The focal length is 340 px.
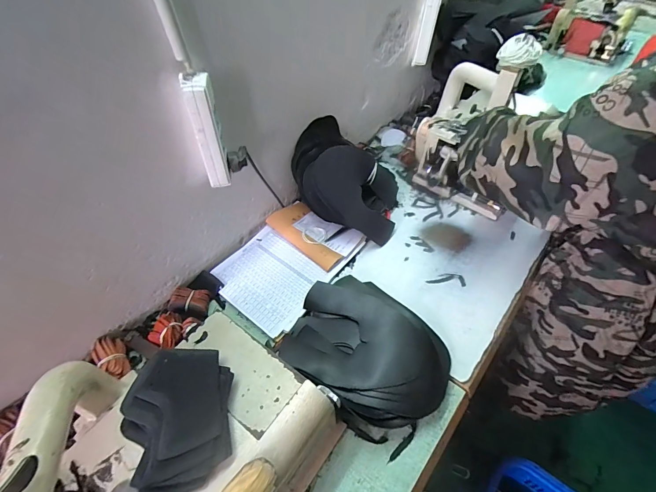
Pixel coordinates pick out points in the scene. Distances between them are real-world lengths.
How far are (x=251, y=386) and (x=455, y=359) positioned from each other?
0.359 meters

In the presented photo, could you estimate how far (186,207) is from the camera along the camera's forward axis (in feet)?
1.981

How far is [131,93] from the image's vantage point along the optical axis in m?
0.474

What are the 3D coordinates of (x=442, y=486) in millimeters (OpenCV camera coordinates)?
(374, 785, 1098)

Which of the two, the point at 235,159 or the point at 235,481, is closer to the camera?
the point at 235,481

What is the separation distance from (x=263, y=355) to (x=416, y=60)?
0.857 metres

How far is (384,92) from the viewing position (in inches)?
36.93

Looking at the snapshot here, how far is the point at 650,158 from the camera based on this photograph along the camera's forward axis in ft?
1.326

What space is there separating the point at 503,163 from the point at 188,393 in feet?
1.842

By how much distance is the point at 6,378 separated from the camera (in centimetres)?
48.9

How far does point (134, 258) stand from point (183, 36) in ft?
1.126

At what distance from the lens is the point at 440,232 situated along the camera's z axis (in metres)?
0.799

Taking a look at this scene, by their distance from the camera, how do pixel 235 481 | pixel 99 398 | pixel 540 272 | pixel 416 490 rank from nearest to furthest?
1. pixel 235 481
2. pixel 99 398
3. pixel 416 490
4. pixel 540 272

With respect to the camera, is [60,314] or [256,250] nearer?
[60,314]

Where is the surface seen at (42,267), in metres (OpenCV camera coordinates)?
(-0.382, 0.029, 0.450)

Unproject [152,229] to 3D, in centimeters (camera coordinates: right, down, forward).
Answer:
(-29.3, -2.7, 56.3)

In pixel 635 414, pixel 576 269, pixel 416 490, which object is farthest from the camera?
pixel 635 414

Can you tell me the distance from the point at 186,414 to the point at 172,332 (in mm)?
220

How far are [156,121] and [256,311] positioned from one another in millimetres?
370

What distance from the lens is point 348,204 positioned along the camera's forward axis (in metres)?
0.739

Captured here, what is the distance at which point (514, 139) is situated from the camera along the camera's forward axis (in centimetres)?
52.6

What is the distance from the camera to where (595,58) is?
4.460 ft

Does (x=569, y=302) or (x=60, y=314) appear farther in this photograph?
(x=569, y=302)
